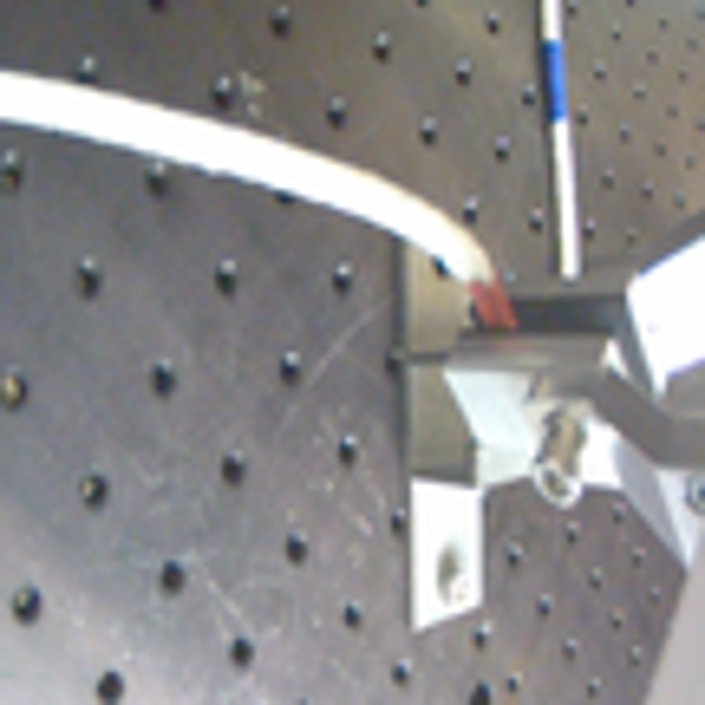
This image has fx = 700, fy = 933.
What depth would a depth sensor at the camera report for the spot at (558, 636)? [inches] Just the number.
10.3

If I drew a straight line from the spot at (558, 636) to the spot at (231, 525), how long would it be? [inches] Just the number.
6.0

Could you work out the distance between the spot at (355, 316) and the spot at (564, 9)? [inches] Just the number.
6.1

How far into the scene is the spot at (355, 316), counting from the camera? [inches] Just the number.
7.9

